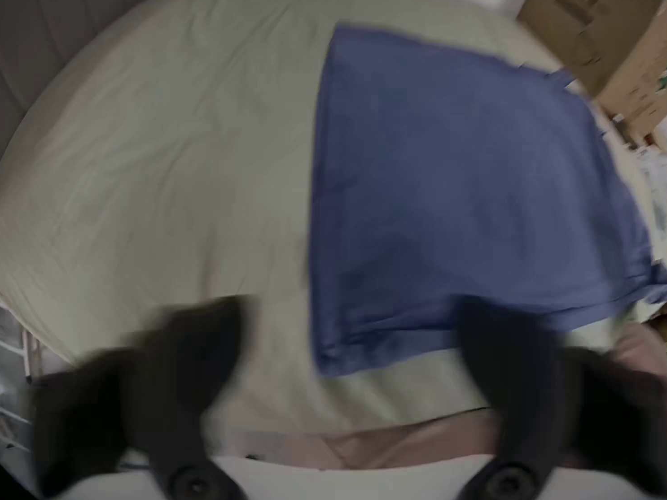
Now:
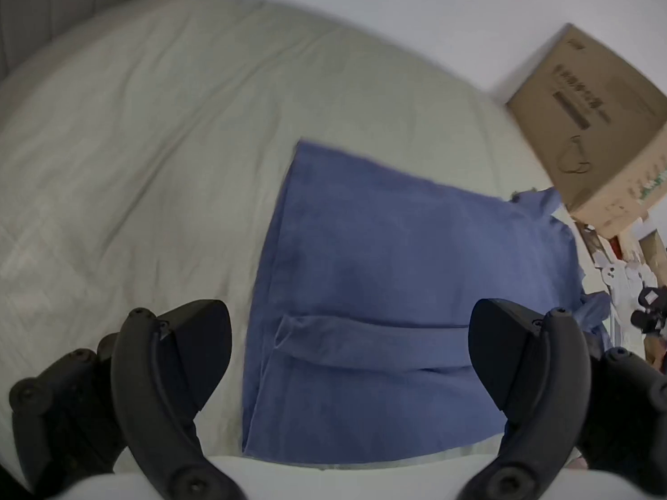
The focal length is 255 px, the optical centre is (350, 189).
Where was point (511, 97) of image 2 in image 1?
[519, 10]
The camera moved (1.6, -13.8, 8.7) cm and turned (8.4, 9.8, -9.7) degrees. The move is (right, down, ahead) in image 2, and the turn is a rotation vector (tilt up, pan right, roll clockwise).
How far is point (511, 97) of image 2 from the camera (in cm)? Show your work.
Same point in image 1: (519, 10)
Lens distortion: too large to triangulate
Estimated depth ~ 94.0 cm
